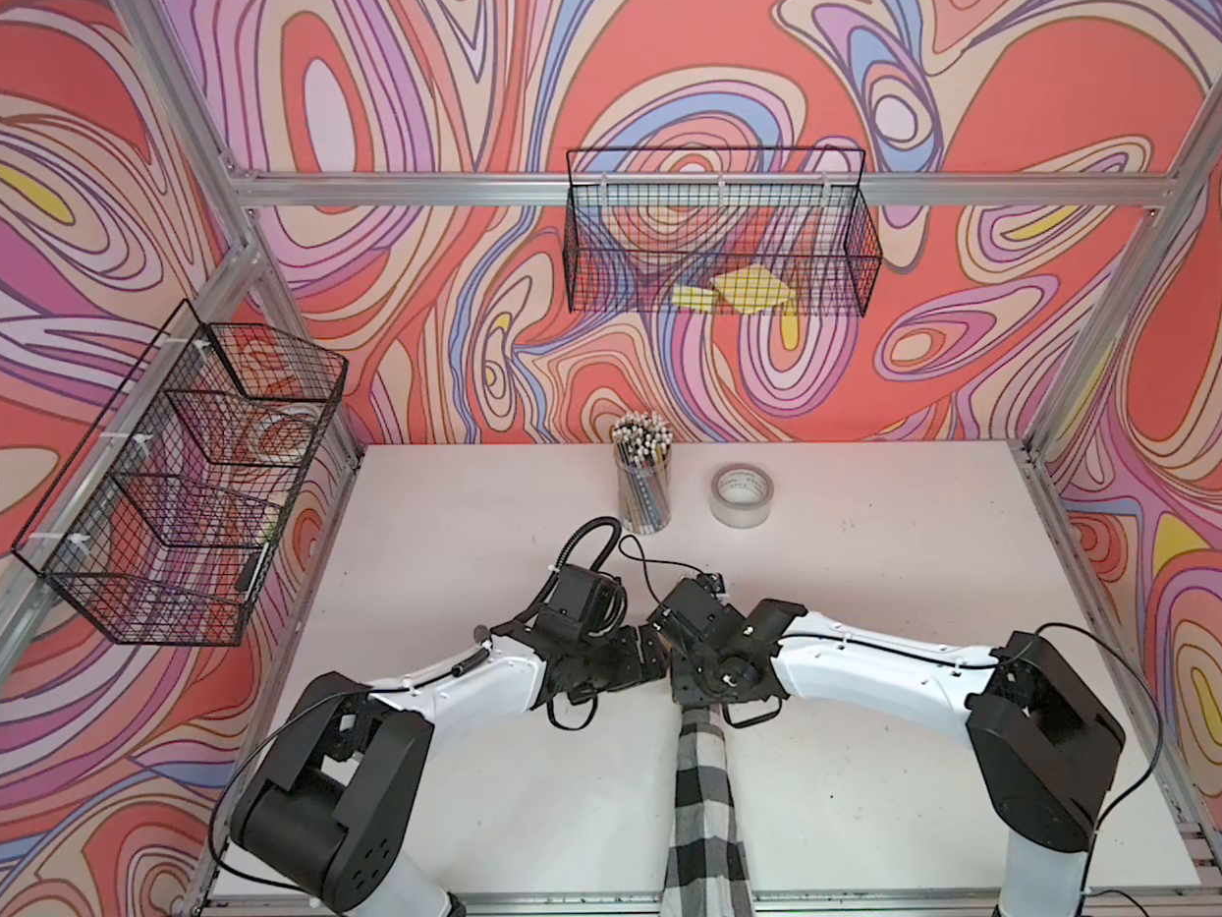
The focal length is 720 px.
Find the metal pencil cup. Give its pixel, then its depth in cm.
(641, 439), 98.5 cm
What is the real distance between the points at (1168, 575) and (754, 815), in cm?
63.7
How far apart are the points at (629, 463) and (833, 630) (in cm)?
47.5
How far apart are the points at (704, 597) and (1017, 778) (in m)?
0.317
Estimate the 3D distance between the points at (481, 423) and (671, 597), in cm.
66.5
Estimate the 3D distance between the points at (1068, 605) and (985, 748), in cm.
67.9
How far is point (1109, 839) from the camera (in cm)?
82.7
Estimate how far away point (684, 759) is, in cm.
84.1
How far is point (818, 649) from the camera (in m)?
0.597
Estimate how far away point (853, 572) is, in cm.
109.3
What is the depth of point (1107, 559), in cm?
109.6
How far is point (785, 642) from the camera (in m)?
0.616
